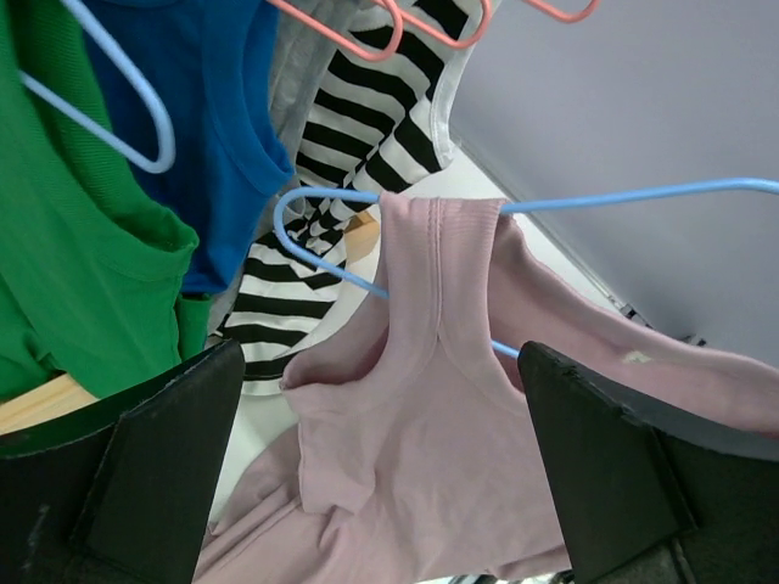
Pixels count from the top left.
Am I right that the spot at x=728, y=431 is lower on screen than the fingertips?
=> yes
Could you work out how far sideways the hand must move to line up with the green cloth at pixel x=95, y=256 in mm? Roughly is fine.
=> left: 157
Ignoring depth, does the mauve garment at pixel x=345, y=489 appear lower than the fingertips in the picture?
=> yes
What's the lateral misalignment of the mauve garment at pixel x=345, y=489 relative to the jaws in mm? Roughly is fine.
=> left: 38
